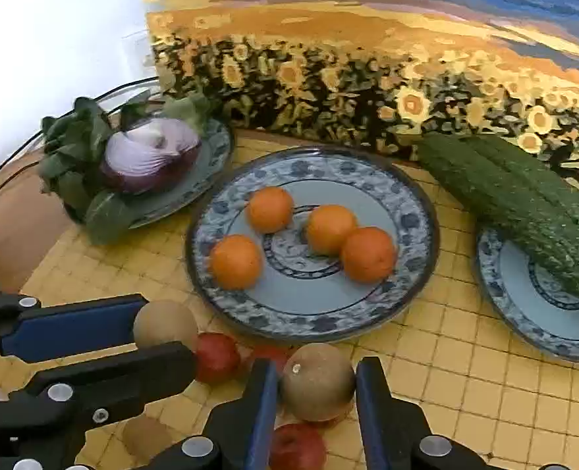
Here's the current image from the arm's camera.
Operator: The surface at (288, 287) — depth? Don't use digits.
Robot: twenty-six centimetres
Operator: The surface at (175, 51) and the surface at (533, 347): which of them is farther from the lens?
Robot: the surface at (175, 51)
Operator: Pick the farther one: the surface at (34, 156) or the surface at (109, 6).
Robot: the surface at (34, 156)
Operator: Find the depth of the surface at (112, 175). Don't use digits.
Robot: thirty centimetres
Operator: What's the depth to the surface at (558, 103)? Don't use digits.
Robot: twenty-four centimetres
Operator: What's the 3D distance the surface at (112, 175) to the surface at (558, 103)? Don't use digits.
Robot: thirty-five centimetres
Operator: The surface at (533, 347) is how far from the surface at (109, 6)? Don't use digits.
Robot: fifty-three centimetres
